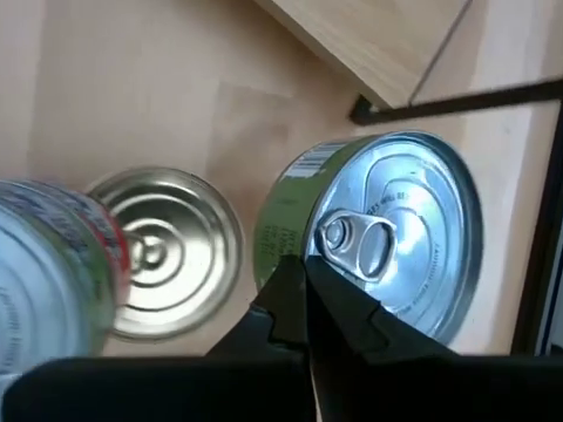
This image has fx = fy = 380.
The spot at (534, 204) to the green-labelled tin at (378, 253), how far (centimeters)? 27.9 centimeters.
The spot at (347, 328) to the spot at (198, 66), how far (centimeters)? 19.1 centimeters.
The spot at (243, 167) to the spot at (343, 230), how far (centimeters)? 12.6 centimeters.
